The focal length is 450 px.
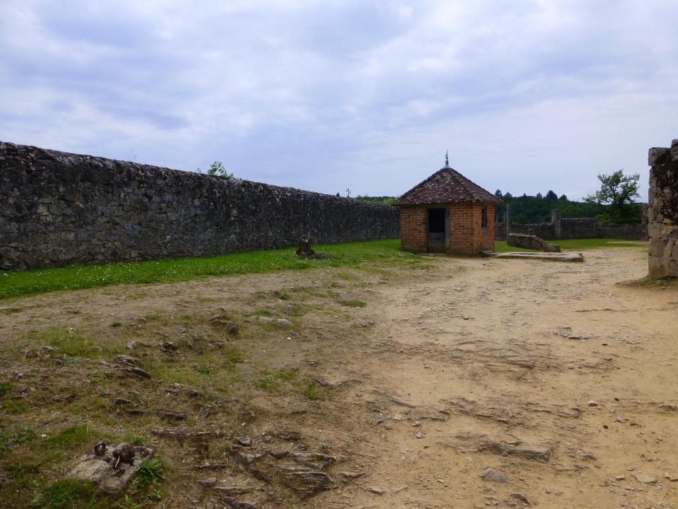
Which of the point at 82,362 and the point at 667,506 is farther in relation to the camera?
the point at 82,362

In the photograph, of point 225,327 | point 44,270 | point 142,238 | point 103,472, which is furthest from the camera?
point 142,238

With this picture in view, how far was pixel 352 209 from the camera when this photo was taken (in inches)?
967

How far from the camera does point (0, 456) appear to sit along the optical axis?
2834mm

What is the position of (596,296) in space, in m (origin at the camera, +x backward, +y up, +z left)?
(-9.22, -0.86, -5.27)

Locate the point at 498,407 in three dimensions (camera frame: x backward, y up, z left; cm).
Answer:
(-441, -150, -156)

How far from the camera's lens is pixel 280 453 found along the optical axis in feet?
11.4

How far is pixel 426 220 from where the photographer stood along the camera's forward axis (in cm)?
1986

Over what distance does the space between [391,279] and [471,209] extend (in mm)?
8701

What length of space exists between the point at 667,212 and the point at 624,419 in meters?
8.11

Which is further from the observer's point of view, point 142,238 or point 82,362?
point 142,238

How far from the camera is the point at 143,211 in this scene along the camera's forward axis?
11508 millimetres

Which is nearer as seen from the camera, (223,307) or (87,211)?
(223,307)

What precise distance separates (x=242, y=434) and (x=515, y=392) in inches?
113

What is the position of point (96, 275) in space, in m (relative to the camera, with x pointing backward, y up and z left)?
(-8.61, -0.40, 4.63)

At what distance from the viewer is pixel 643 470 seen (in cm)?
339

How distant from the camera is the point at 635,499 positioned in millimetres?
3070

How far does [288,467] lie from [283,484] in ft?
0.55

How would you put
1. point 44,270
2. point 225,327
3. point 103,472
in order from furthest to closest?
point 44,270 > point 225,327 > point 103,472

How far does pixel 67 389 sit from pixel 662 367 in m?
6.10

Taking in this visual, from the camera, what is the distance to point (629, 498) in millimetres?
3078

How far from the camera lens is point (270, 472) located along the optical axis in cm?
328

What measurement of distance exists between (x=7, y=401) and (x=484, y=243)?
18977 mm
